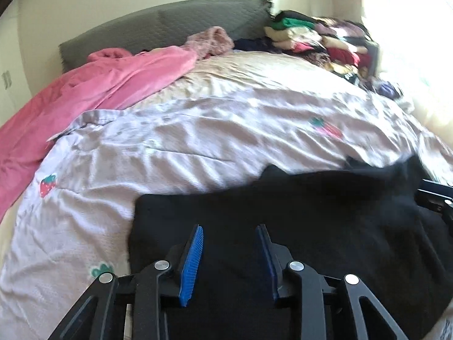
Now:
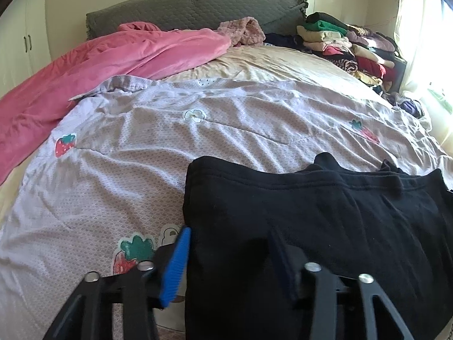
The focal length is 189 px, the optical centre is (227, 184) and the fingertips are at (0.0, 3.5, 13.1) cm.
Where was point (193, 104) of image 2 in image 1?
[148, 134]
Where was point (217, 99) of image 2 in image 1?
[169, 126]
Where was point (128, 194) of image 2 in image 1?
[94, 229]
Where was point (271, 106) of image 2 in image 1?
[219, 124]
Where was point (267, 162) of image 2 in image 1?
[210, 183]
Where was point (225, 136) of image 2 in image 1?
[172, 163]
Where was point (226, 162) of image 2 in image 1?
[161, 195]
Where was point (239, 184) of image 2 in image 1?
[169, 212]
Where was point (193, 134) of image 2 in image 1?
[146, 166]
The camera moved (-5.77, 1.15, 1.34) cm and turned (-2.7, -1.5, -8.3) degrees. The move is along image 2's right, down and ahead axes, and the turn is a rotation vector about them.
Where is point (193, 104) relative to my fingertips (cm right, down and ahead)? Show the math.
In image 1: (148, 134)
Lens distortion: too large to triangulate
Depth by eye ≈ 28.2 cm
Right of the camera ≈ -5.5 cm
Down from the camera ≈ -13.0 cm
From the fingertips = (right, down, depth) - fingertips = (-5.5, -13.0, 28.2) - (0.0, 3.5, 13.1) = (-5.5, -16.5, 15.1) cm
If I closed now, would that point be between the fingertips? no
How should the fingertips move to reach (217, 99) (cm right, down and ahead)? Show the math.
In image 1: (169, 126)
Lens distortion: too large to triangulate
Depth by eye ≈ 28.3 cm
Right of the camera ≈ -1.6 cm
Down from the camera ≈ -13.8 cm
From the fingertips = (right, down, depth) - fingertips = (-1.6, -13.8, 28.3) - (0.0, 3.5, 13.1) = (-1.6, -17.3, 15.2) cm
If I closed now, would that point be between the fingertips? no
